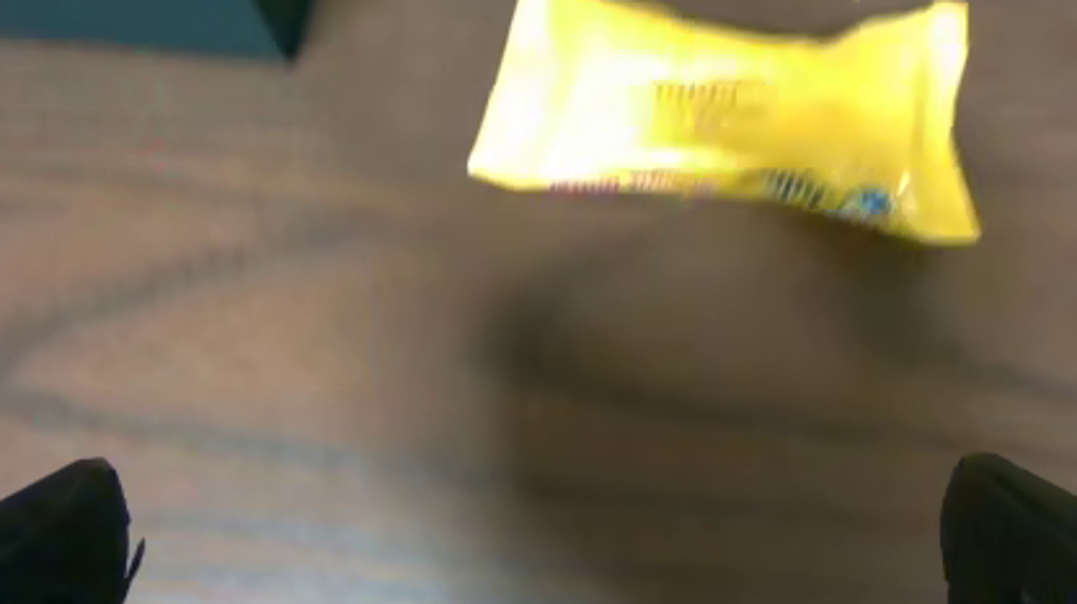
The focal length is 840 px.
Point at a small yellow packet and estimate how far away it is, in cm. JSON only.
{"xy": [652, 101], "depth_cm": 21.7}
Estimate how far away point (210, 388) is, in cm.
21.5
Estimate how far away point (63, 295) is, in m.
0.225
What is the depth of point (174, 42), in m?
0.243
